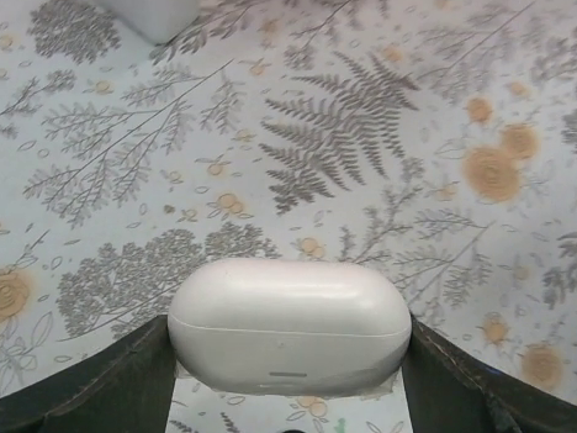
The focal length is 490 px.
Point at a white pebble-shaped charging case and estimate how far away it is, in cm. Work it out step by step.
Pixel: (290, 327)
Edges: (167, 323), (410, 331)
Size in pixels = sqrt((410 - 167)^2 + (331 - 323)^2) = 243 px
Physical size ≈ 6.5 cm
Depth = focal length * physical size / size in pixels = 490 * 6.5 / 243 = 13.1 cm
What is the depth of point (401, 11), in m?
0.39
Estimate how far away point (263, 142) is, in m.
0.33
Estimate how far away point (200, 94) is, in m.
0.34
